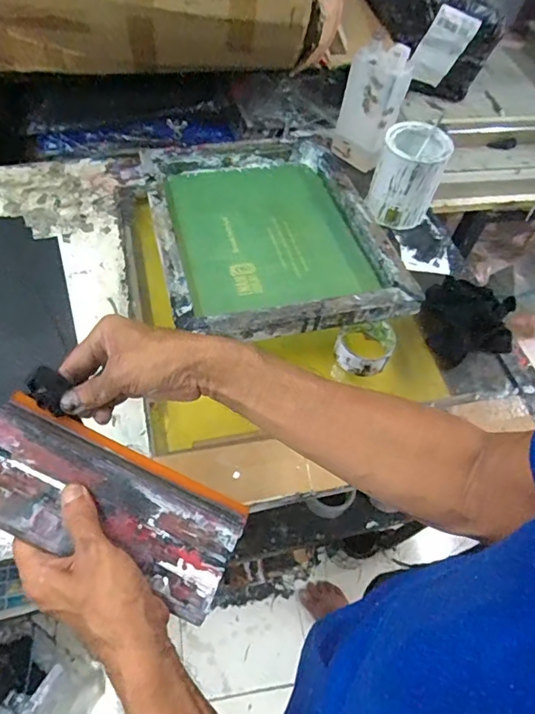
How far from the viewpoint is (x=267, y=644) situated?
1.21m

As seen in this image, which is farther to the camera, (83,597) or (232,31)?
(232,31)

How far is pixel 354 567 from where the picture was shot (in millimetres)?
1291

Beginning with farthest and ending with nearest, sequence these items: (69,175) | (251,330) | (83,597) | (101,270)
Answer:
(69,175)
(101,270)
(251,330)
(83,597)

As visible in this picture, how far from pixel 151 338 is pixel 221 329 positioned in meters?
0.28

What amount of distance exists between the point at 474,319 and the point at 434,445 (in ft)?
1.47

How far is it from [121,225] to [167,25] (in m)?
0.33

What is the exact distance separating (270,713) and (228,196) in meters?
1.13

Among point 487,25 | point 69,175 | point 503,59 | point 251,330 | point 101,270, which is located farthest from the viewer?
point 503,59

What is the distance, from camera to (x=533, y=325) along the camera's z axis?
5.664 feet

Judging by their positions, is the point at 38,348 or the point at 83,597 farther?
the point at 38,348

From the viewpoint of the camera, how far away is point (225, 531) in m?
0.39

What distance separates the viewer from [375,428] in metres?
0.38

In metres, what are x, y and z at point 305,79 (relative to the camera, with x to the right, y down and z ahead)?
(0.083, -0.611, 1.074)

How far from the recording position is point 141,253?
811 millimetres

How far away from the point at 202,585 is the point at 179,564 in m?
0.02

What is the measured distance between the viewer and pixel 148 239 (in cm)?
82.7

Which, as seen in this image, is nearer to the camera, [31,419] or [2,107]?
[31,419]

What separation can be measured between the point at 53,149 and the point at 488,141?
3.099 ft

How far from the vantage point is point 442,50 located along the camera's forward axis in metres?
1.04

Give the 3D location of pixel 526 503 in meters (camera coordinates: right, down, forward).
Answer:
(0.169, 0.096, 0.333)

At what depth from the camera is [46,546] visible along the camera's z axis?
35.4 centimetres

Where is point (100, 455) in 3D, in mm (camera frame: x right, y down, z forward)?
(-134, 79, 389)
